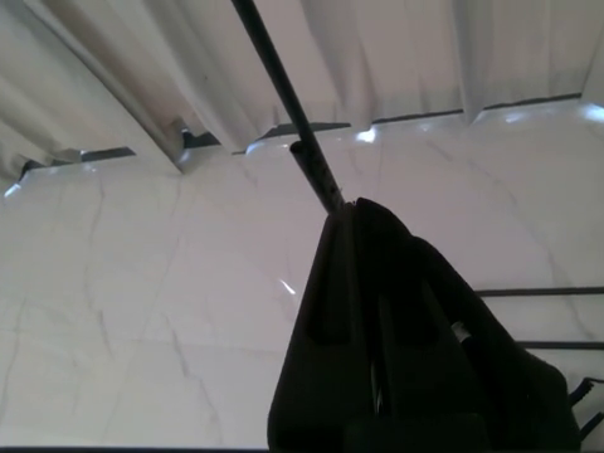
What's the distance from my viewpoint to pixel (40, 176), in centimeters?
Around 228.6cm.

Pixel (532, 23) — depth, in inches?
I'd estimate 45.8in.

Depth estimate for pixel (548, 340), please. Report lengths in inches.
Maybe 39.3in.

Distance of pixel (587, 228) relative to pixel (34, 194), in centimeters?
About 248.3cm.

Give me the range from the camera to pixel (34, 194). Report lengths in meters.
Roughly 2.217m from the viewpoint.

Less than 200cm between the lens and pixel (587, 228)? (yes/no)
Yes.

